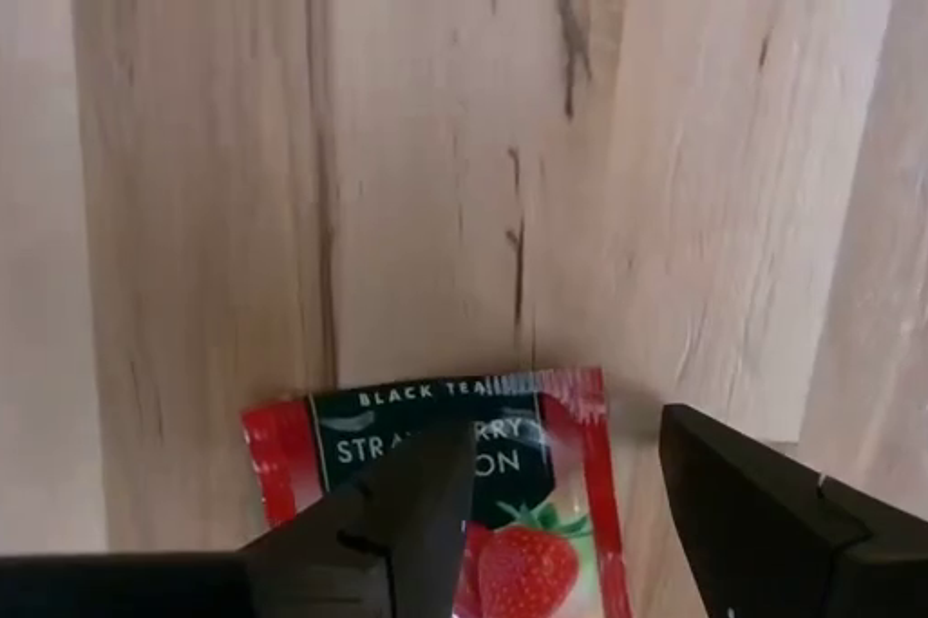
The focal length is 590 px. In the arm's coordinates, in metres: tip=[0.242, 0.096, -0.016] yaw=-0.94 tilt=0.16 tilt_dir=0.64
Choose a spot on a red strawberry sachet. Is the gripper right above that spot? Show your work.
Red strawberry sachet: pixel (525, 573)
Where the gripper would land: (578, 424)
Gap right in the image ≈ -0.010 m
Gap up in the image ≈ -0.026 m
Image right, in the arm's axes = (cos(yaw), sin(yaw)) = (cos(-0.94), sin(-0.94)) = (0.590, -0.808)
Image up, in the arm's axes = (-sin(yaw), cos(yaw)) = (0.808, 0.590)
Move = gap right * image right + gap up * image up = -0.010 * (0.590, -0.808) + (-0.026) * (0.808, 0.590) = (-0.027, -0.007) m
Target = tip + move = (0.242, 0.096) + (-0.027, -0.007) = (0.215, 0.089) m
Length of the move = sqrt((-0.027)^2 + (-0.007)^2) = 0.028 m
Lined up (within 0.02 m)? 0.028 >= 0.02, so no
